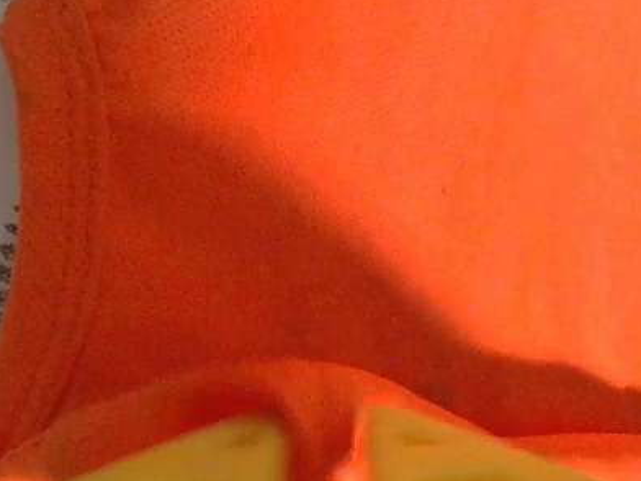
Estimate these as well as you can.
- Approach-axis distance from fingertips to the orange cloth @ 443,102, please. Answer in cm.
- About 10.1 cm, forward only.
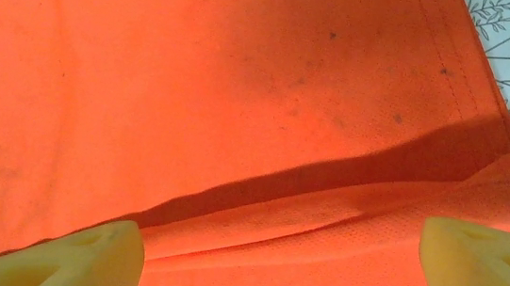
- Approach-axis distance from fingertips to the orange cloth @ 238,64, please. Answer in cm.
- About 11.3 cm, forward only.
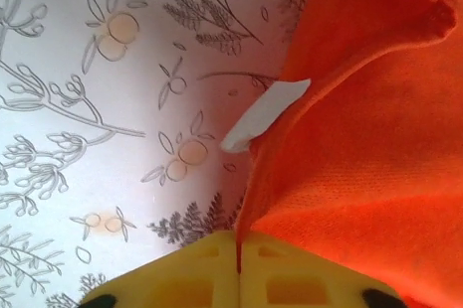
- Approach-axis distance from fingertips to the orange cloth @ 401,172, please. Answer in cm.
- About 6.3 cm, forward only.
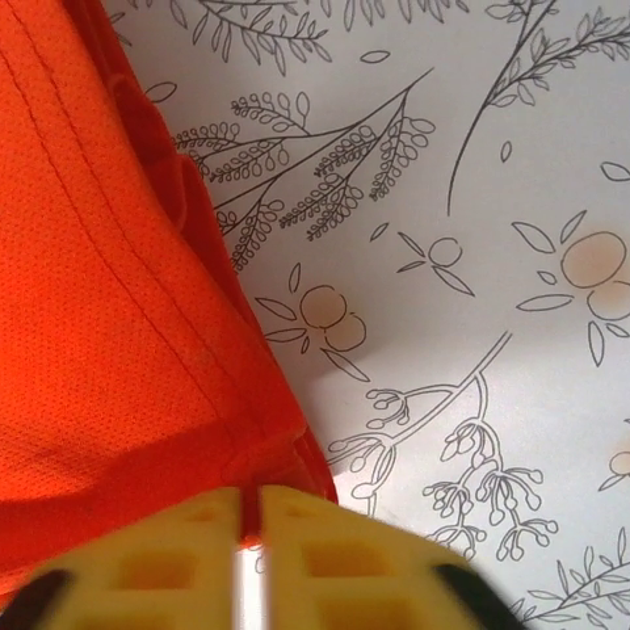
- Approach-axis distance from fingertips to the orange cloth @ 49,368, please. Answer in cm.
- About 3.4 cm, forward only.
